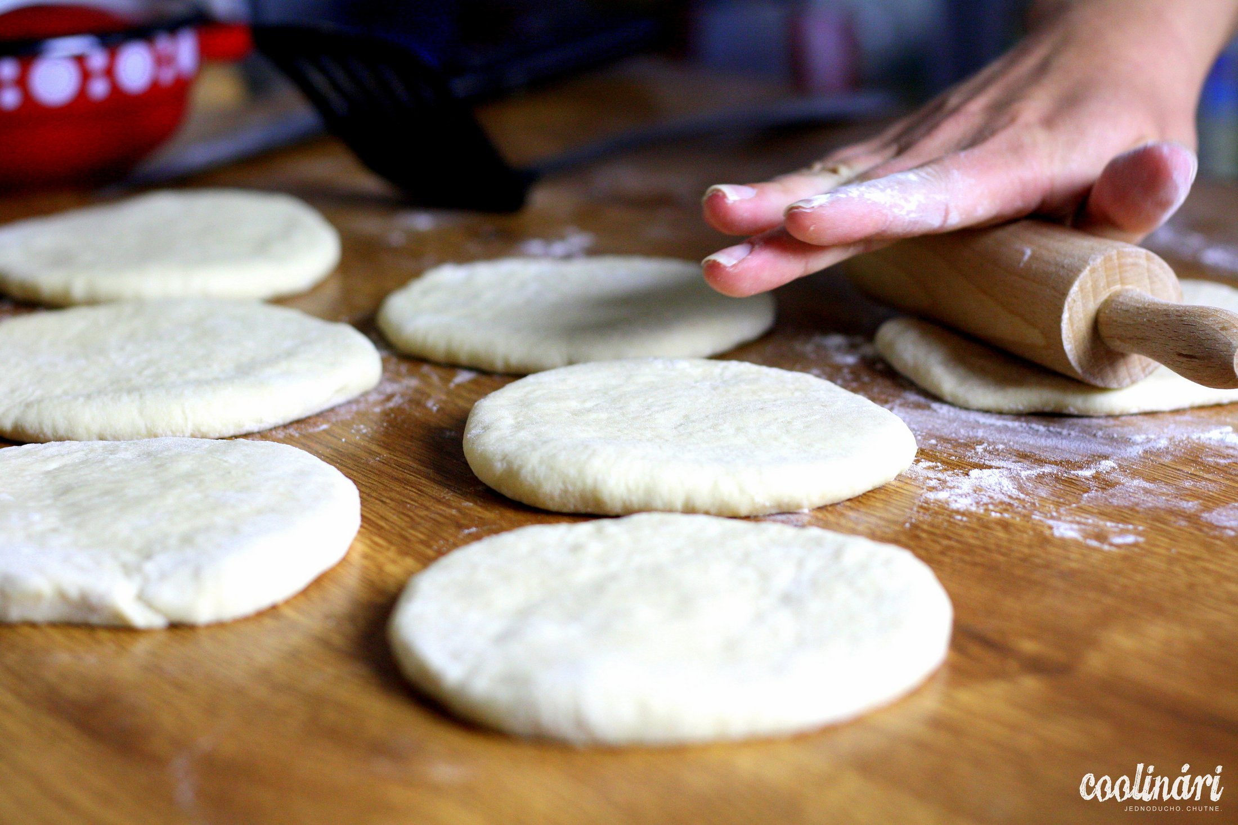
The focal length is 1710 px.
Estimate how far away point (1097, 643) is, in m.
0.381
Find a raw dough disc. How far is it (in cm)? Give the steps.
Pixel: (671, 627)
Edge pixels: (394, 632), (949, 622)
Size in the image = √((949 - 394)² + (632 - 622)²) = 555 px
Actual size ≈ 12.0 cm
Distance from the camera = focal length × actual size / size in the image = 1710 × 12.0 / 555 = 37.0 cm
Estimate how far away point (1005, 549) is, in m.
0.412
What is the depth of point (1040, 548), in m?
0.412
